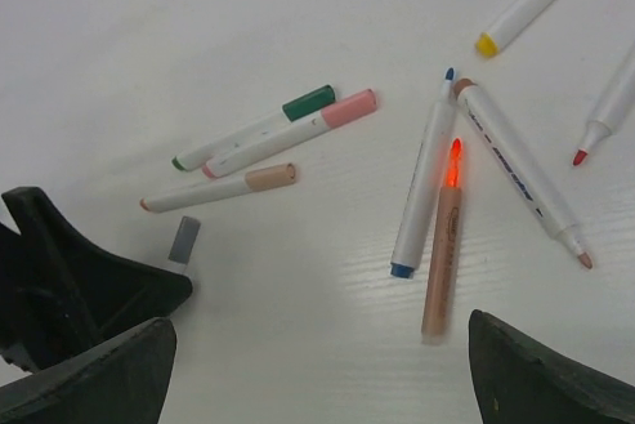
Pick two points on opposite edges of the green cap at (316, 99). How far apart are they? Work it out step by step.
True size ~ 3.2 cm
Endpoints: (285, 114), (334, 92)
Size in the image = sqrt((334 - 285)**2 + (114 - 92)**2) = 54 px
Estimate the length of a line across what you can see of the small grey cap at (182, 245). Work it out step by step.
True size ~ 3.1 cm
Endpoints: (177, 261), (192, 218)
Size in the image = sqrt((192 - 177)**2 + (261 - 218)**2) = 46 px
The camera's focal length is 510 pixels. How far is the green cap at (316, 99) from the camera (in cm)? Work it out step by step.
Distance from the camera = focal length * true size / size in the image = 510 * 3.2 / 54 = 30.2 cm
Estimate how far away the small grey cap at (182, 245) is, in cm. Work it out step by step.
Distance from the camera = focal length * true size / size in the image = 510 * 3.1 / 46 = 34.4 cm
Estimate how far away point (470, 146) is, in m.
0.260
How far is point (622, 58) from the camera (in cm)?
23.1
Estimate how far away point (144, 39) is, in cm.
37.6
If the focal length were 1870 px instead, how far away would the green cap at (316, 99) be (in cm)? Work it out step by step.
Distance from the camera = focal length * true size / size in the image = 1870 * 3.2 / 54 = 110.8 cm
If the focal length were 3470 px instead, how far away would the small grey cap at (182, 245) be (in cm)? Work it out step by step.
Distance from the camera = focal length * true size / size in the image = 3470 * 3.1 / 46 = 233.8 cm
